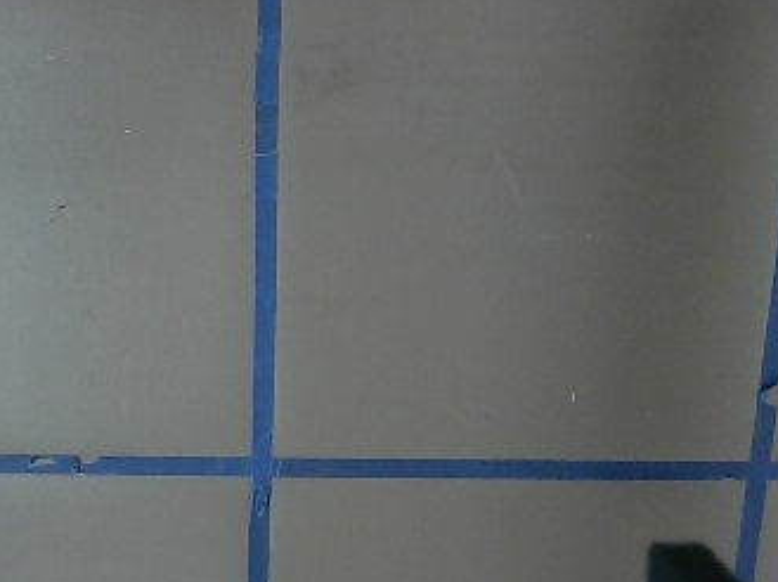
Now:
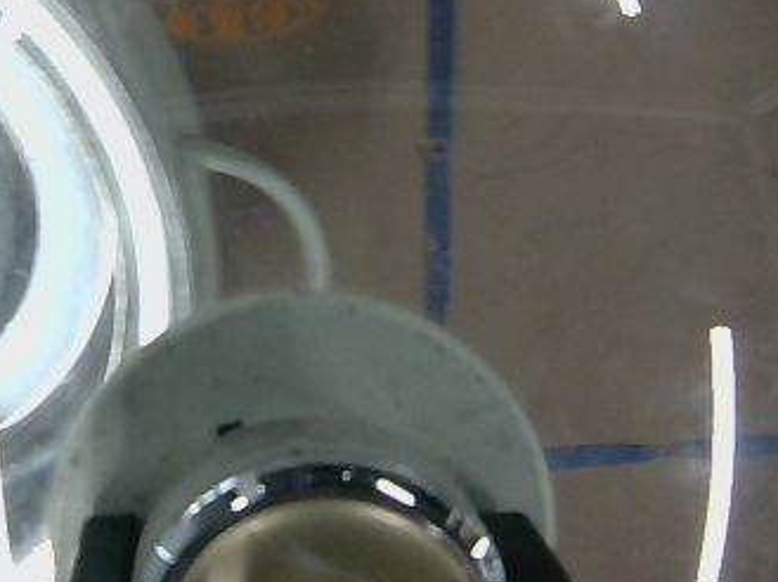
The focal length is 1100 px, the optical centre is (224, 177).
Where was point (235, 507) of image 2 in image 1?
out of view
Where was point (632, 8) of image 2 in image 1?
out of view
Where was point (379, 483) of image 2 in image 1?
out of view
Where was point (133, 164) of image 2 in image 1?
out of view
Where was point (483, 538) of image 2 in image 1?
moved
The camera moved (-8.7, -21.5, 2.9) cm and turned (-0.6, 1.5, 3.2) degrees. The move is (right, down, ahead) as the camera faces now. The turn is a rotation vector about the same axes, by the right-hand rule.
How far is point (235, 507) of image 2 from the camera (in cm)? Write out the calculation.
Same point in image 1: out of view, so can't triangulate
Depth ≈ 13.3 cm
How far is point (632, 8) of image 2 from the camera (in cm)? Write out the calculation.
Same point in image 1: out of view, so can't triangulate
Depth ≈ 39.7 cm
